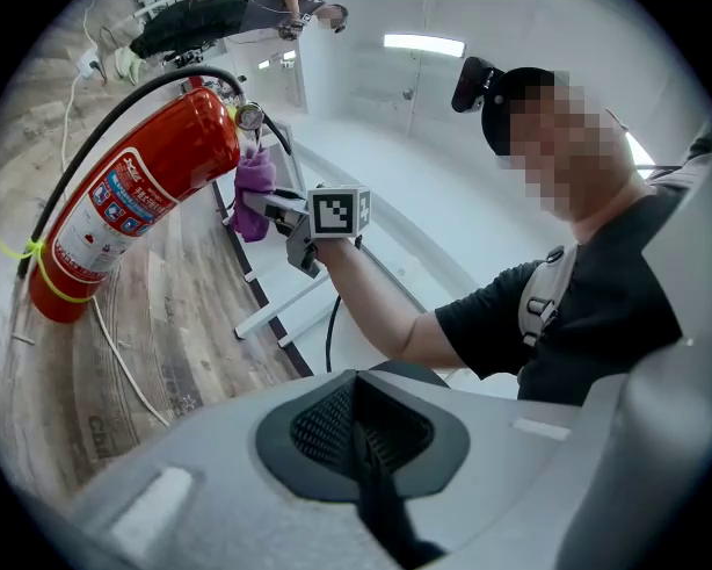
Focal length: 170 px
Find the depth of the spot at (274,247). 155 centimetres or so.
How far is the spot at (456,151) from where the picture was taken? 200 centimetres or so.
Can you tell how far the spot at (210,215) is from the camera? 134 centimetres or so.
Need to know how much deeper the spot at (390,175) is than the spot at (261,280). The spot at (390,175) is farther by 43 centimetres.
